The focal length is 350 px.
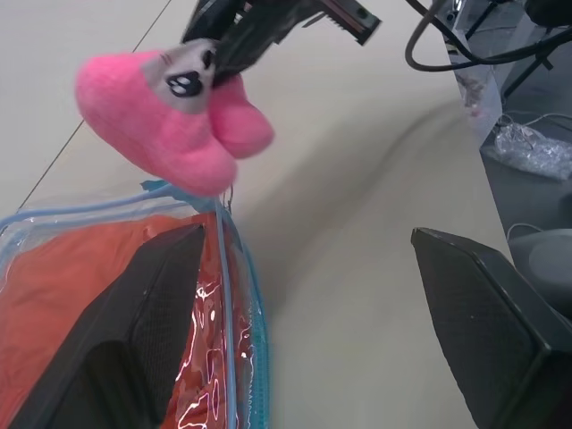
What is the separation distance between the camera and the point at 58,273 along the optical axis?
9.23 inches

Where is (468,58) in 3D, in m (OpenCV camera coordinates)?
(0.206, -0.178, 0.389)

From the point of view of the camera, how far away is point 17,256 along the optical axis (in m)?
0.265

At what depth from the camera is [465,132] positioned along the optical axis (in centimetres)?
30.9

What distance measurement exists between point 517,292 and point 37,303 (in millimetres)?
258

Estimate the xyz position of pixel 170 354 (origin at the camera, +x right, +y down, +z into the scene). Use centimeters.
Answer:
(-2.3, 2.8, 7.1)

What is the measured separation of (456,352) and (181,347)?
2.44 inches

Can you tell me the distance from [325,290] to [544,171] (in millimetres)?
1311

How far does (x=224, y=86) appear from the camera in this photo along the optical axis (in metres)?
0.172

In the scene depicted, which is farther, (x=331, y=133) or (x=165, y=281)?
(x=331, y=133)

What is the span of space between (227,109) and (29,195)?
257 mm

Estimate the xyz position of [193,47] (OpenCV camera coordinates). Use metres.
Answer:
(-0.040, -0.074, 0.152)

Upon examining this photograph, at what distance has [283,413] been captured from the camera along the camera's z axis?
7.15 inches

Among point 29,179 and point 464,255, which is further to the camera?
point 29,179

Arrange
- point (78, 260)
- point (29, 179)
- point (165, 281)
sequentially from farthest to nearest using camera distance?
point (29, 179)
point (78, 260)
point (165, 281)

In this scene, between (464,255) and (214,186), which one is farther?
(214,186)

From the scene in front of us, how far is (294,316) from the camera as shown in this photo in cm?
21.6

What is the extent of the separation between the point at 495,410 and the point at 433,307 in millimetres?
29

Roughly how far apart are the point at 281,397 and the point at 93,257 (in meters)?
0.156

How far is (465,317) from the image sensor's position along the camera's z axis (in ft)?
0.246

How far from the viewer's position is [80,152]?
0.351 m

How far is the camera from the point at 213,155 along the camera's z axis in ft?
0.524

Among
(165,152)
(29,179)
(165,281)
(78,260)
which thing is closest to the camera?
(165,281)
